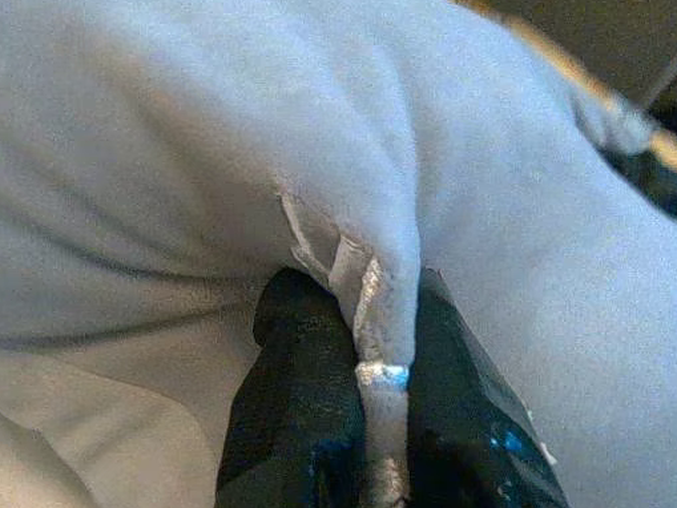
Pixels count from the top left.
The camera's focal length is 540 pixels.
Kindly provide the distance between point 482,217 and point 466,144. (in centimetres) 1.5 centimeters
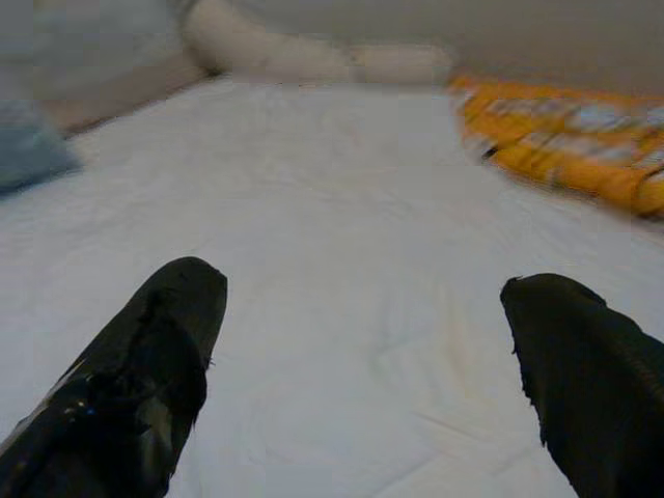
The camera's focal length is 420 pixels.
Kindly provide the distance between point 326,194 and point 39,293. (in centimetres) 36.0 centimeters
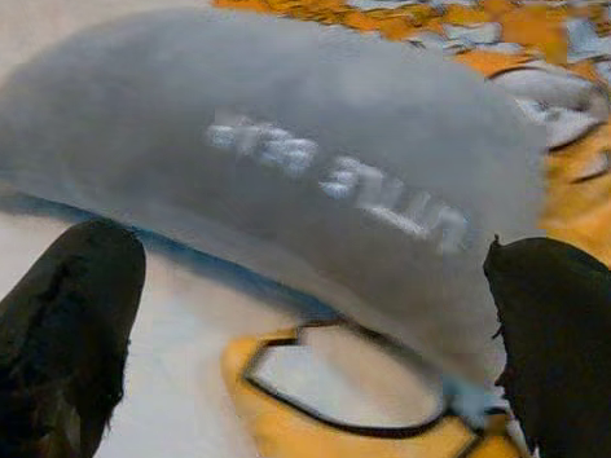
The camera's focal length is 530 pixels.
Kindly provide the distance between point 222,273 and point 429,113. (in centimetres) 17.9 centimeters
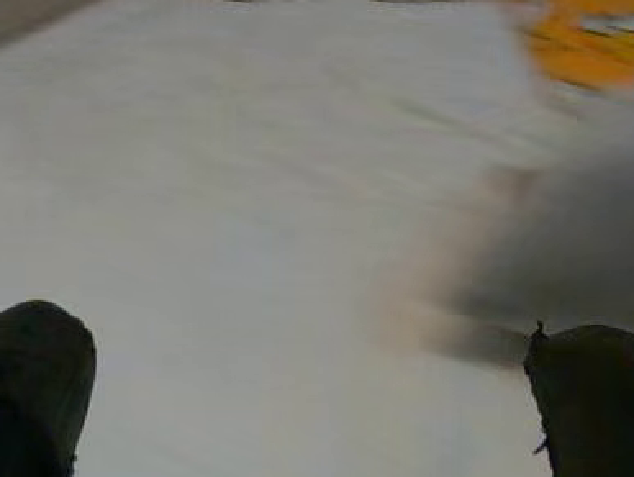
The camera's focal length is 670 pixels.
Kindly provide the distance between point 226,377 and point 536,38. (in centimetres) 76.4 centimeters
